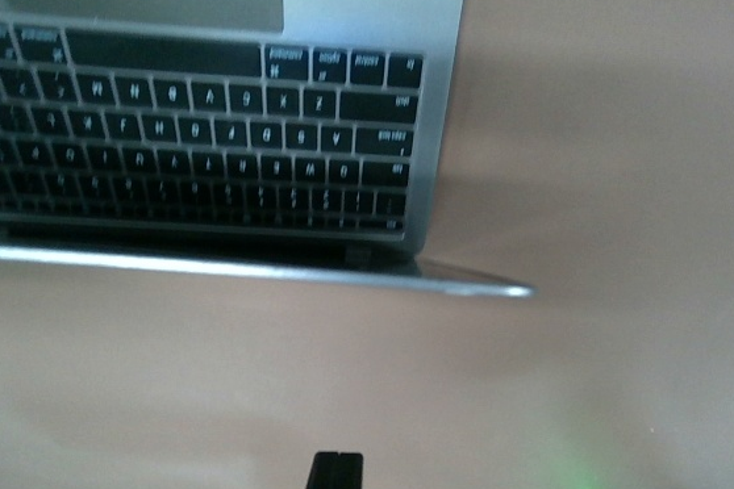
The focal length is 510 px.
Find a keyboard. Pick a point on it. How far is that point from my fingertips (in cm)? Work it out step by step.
Where the fingertips would meet: pixel (340, 483), depth ~ 16.4 cm
Keyboard: pixel (79, 125), depth ~ 26.9 cm
Ahead = object depth - fingertip depth = 26.9 - 16.4 = 10.5 cm
Right of the fingertips ~ -14.6 cm
Down from the fingertips ~ -15.2 cm
Total distance = sqrt(ahead**2 + right**2 + down**2) = sqrt(10.5**2 + (-14.6)**2 + (-15.2)**2) = 23.5 cm
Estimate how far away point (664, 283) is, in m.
0.35
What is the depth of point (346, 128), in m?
0.27
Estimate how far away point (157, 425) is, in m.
0.42
